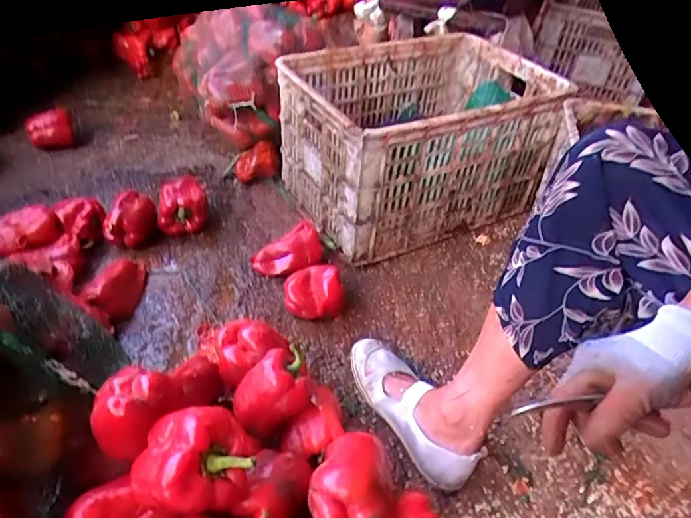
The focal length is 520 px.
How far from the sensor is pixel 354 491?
528 millimetres

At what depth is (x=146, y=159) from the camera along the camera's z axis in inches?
47.92

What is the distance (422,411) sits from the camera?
682 mm

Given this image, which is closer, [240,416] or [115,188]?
[240,416]

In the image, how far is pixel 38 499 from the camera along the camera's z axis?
1.805 ft

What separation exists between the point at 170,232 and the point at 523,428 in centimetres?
72.4

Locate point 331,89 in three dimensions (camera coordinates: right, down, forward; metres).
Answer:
(-0.029, -0.356, 1.100)

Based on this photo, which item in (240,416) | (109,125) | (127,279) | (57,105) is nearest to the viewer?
(240,416)

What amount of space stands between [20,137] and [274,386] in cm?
86.9

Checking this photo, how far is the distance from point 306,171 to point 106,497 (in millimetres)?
698

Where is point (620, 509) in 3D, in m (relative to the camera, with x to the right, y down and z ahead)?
(0.355, 0.324, 0.674)

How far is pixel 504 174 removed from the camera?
1.068 meters

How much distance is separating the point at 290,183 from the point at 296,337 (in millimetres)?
417

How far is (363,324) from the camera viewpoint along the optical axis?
0.910 meters

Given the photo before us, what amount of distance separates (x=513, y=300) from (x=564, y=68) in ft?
3.915

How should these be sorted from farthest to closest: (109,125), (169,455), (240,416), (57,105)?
(109,125)
(57,105)
(240,416)
(169,455)

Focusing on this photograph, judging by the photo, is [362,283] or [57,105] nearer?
[362,283]

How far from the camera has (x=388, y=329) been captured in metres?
0.910

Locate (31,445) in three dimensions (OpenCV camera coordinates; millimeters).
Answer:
(-343, 204, 570)

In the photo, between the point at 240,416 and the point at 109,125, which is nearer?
the point at 240,416

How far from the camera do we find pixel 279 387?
2.087 ft

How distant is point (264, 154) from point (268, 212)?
5.21 inches

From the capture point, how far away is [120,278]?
88.3 centimetres
